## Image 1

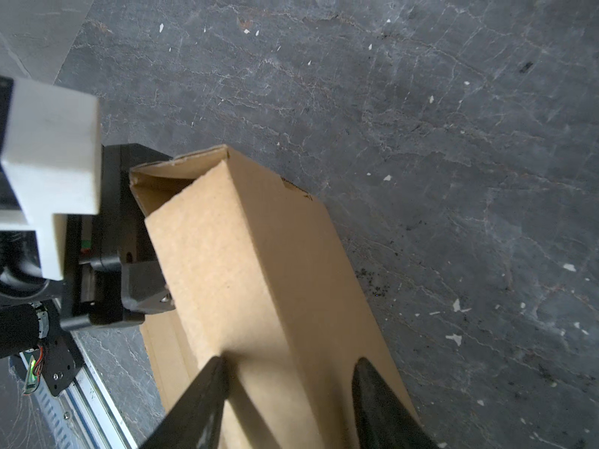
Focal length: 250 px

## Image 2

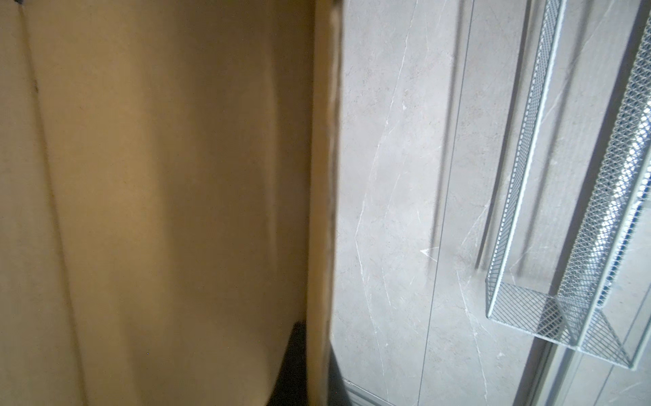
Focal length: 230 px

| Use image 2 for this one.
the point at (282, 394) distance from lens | 5.9 centimeters |
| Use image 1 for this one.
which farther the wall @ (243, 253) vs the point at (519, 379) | the point at (519, 379) |
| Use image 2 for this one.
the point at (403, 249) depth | 46.4 centimeters |
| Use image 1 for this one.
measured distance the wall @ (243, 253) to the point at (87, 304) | 10.2 centimeters |
